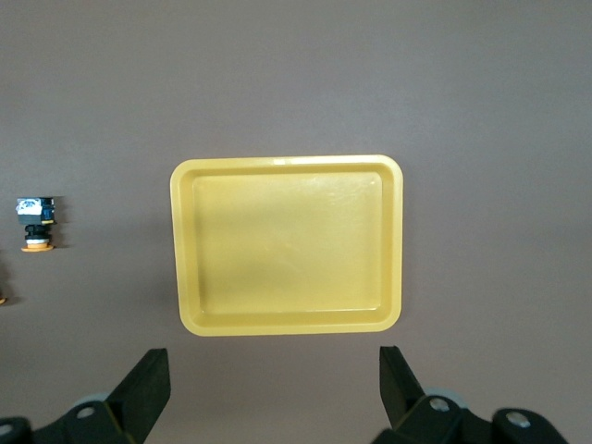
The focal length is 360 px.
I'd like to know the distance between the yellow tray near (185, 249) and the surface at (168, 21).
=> ~32.6 cm.
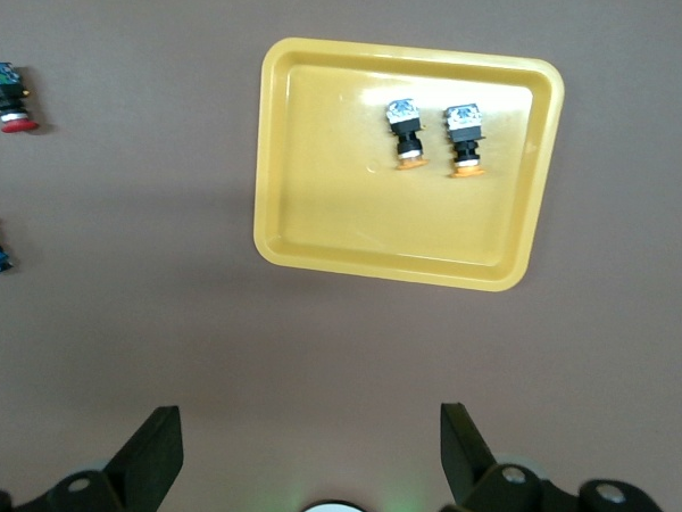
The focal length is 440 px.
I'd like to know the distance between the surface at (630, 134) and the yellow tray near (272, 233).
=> ~43.2 cm.
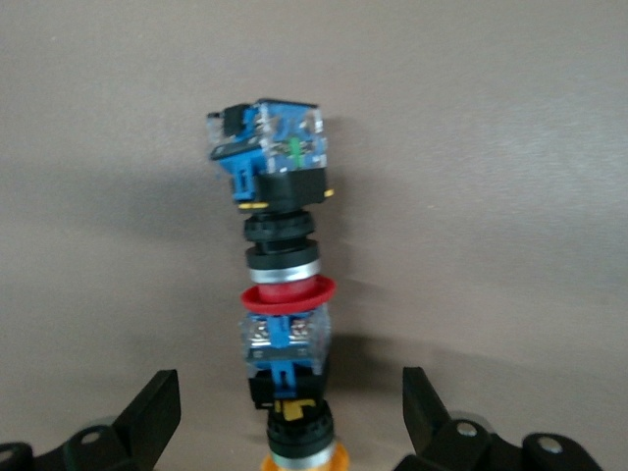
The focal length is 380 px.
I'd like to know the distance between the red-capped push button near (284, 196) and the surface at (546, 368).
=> ~13.1 cm.
